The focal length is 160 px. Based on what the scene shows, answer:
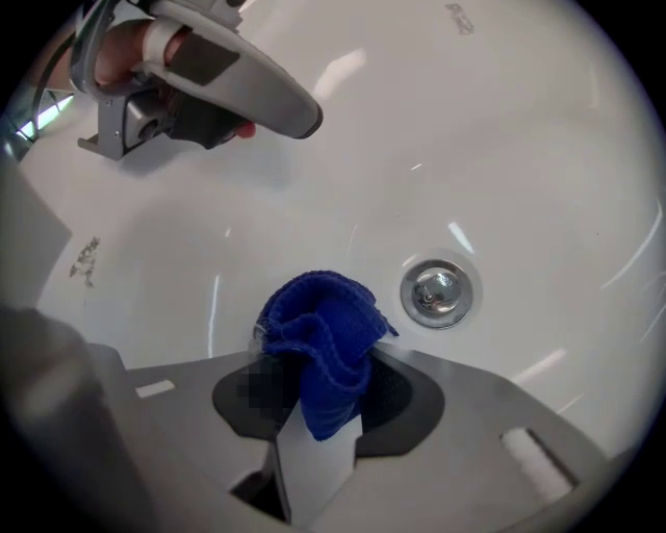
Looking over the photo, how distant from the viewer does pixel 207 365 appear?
0.167 ft

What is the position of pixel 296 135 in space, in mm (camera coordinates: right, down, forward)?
(-19, -67, 67)

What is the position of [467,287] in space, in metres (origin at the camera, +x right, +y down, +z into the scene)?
(0.111, 0.020, 0.106)

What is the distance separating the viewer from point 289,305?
0.083m

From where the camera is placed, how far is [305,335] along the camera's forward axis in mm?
76

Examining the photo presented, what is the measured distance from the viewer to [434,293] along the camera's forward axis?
0.120 metres

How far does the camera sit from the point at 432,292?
0.398 ft

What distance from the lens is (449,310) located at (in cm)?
10.8

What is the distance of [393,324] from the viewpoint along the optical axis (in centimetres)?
12.6

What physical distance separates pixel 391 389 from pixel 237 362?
0.238 feet

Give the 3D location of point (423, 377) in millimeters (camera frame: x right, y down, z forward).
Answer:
(36, 45, 49)

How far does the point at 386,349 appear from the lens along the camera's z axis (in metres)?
0.074

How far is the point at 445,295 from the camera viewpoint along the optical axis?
11.4cm
